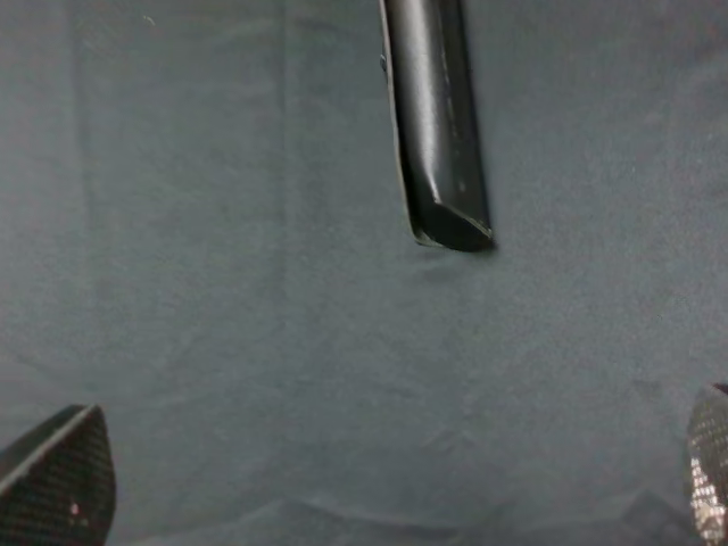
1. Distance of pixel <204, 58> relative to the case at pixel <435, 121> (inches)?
5.7 in
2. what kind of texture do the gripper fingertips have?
a fine, grid-like texture
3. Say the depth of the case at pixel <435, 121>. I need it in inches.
12.7 in
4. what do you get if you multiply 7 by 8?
7 times 8 is 56.
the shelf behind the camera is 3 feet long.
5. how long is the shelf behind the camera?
3 feet
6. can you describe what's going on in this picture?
a long, shiny black object lies on a dark grey-green cloth, running out of view at the top. the tips of a gripper show at the lower left and lower right, with nothing held between them.
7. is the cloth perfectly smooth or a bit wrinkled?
it's a bit wrinkled, with some visible creases.
